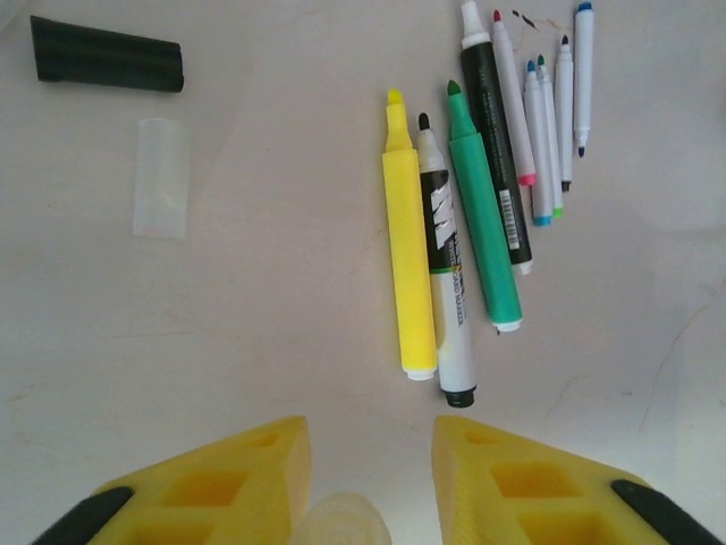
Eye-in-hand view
Okay, how far behind the black cap at (x=108, y=57) does the white marker at (x=447, y=295) sit, in cm? Tell me briefly.
Around 7.0cm, I think.
Which one's nearer, the surface at (x=284, y=192) or the black marker at (x=496, y=136)? Tell me briefly.
The surface at (x=284, y=192) is closer.
Work out which of the surface at (x=499, y=462) and the yellow highlighter at (x=406, y=239) is closer to the camera. Tell me briefly.
Pretty sure it's the surface at (x=499, y=462).
camera-to-surface at (x=673, y=52) minus camera-to-surface at (x=127, y=139), in cm? Tell me briefly.
Roughly 19.0cm.
